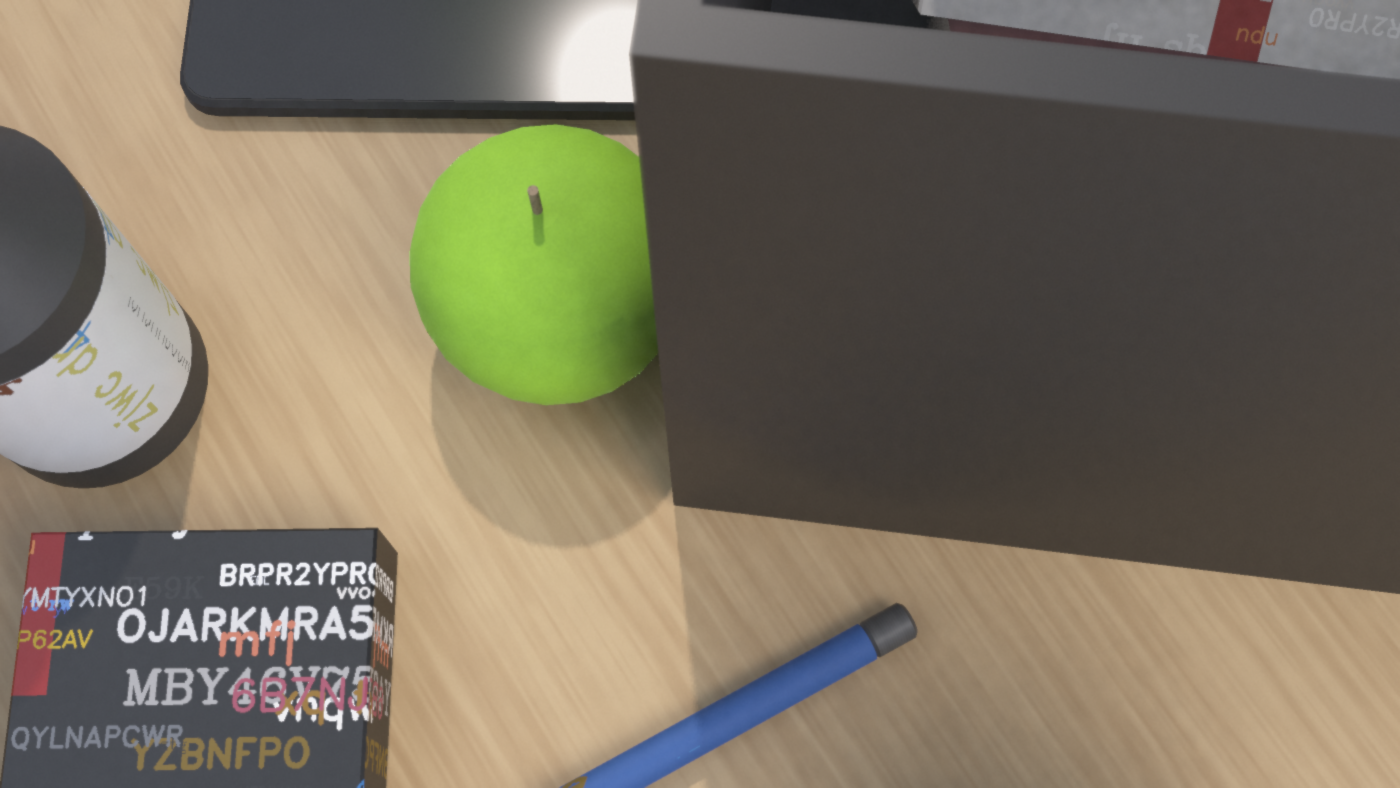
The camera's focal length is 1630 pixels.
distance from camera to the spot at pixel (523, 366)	381 millimetres.
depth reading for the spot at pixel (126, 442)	401 millimetres.
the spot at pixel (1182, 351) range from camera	276 millimetres.
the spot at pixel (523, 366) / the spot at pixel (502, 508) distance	51 millimetres.
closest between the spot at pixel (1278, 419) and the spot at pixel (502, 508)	The spot at pixel (1278, 419).
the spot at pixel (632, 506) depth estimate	417 millimetres.
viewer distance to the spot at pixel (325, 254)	441 millimetres.
